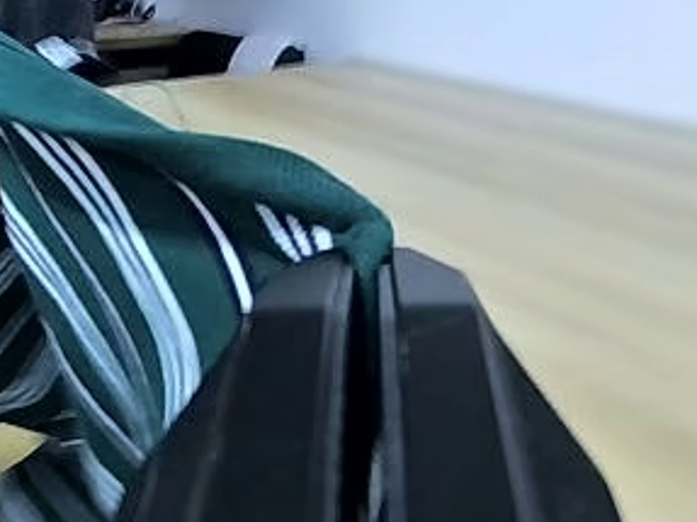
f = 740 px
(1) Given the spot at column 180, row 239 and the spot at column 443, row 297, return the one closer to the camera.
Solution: the spot at column 443, row 297
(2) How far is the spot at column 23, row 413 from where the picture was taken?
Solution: roughly 257 millimeters
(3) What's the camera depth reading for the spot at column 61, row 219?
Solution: roughly 144 millimeters
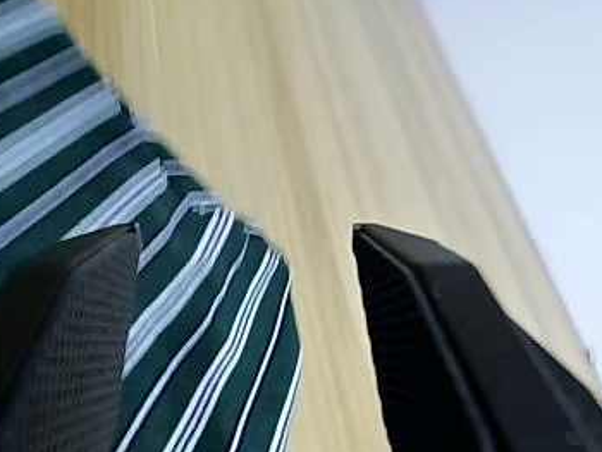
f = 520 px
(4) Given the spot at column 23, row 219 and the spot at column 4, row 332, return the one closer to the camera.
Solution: the spot at column 4, row 332
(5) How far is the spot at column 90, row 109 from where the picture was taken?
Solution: roughly 214 millimeters
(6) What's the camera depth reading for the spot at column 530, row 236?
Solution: roughly 731 millimeters
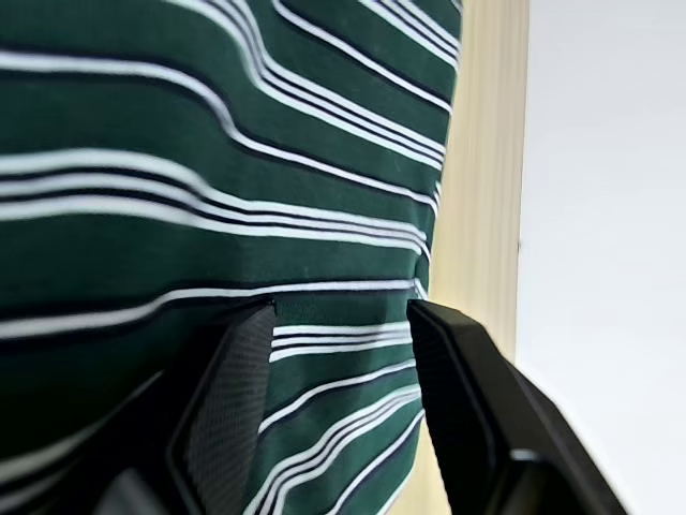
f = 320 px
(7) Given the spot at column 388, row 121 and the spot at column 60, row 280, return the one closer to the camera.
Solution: the spot at column 60, row 280
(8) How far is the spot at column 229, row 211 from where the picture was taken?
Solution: roughly 89 millimeters
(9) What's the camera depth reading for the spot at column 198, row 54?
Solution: roughly 81 millimeters
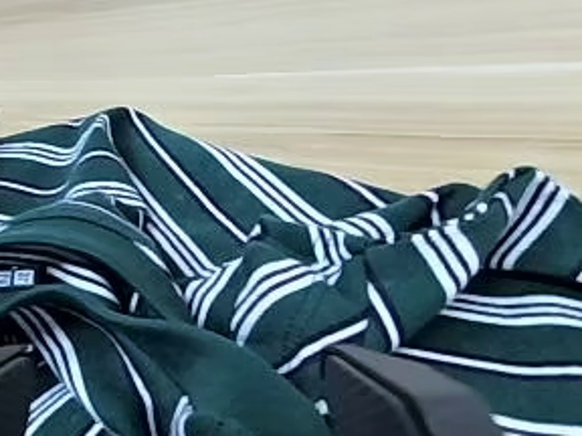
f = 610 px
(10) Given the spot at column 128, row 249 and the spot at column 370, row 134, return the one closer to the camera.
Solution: the spot at column 128, row 249
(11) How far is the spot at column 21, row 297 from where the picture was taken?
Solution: roughly 139 millimeters
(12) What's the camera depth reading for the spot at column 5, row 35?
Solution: roughly 431 millimeters
